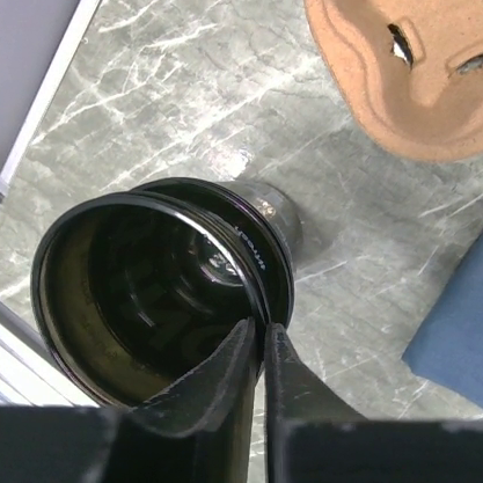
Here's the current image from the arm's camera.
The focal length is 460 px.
As viewed by the camera, the gripper fingers sit, relative to the cup @ 143,298, on the right.
As seen in the photo, from the gripper the cardboard tray @ 455,66 is off to the right.
Along the image's vertical axis, the cardboard tray @ 455,66 is displaced from the cup @ 143,298 in this direction: up.
